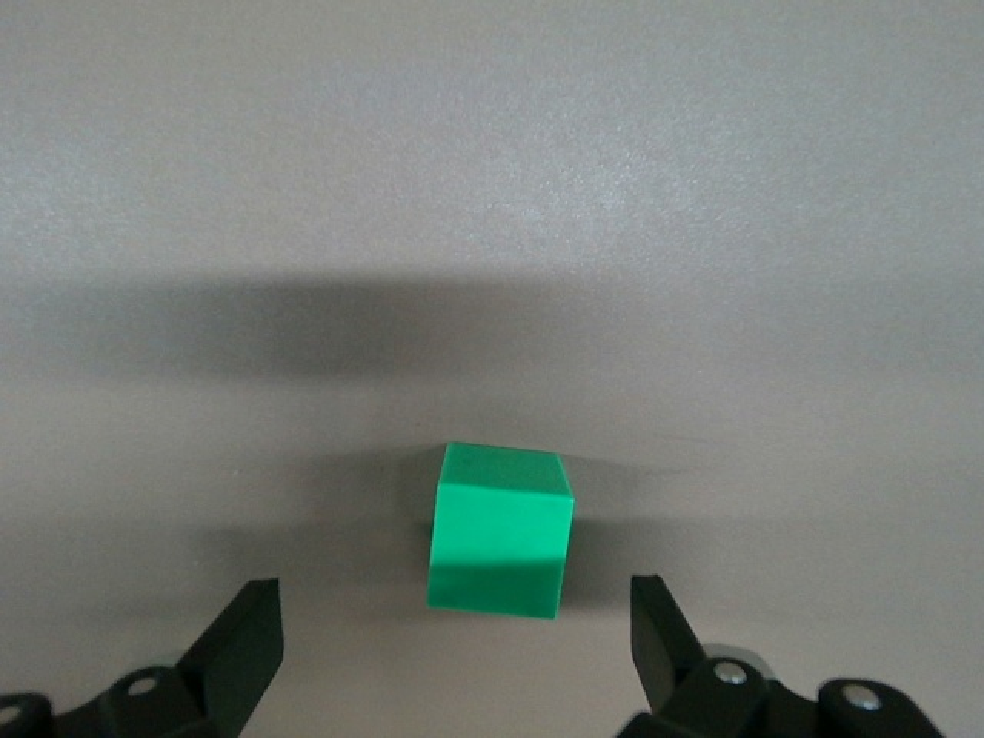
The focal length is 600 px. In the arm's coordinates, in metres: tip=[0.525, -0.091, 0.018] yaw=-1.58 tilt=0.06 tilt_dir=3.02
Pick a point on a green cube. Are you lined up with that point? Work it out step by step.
Green cube: at (500, 528)
Spot straight below the gripper: (460, 554)
Offset right in the picture ~ 0.013 m
Offset up in the picture ~ 0.026 m
Picture right, in the arm's axes = (cos(yaw), sin(yaw)) = (cos(-1.58), sin(-1.58)) = (-0.009, -1.000)
Picture up, in the arm's axes = (-sin(yaw), cos(yaw)) = (1.000, -0.009)
Move = offset right * picture right + offset up * picture up = 0.013 * (-0.009, -1.000) + 0.026 * (1.000, -0.009) = (0.026, -0.013) m
Target = tip + move = (0.525, -0.091) + (0.026, -0.013) = (0.551, -0.104) m
Length of the move = sqrt(0.026**2 + (-0.013)**2) = 0.029 m
Lined up (within 0.02 m)? 0.029 >= 0.02, so no
